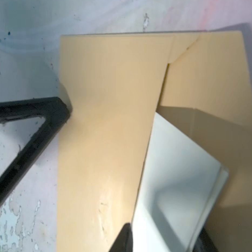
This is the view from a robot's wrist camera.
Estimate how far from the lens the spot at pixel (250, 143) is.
7.5 centimeters
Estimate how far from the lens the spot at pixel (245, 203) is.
7.8 centimeters
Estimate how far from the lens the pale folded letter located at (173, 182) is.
9.1 centimeters
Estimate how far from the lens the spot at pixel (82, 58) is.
13.7 centimeters
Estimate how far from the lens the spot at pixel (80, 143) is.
14.8 centimeters
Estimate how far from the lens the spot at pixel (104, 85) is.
12.7 centimeters
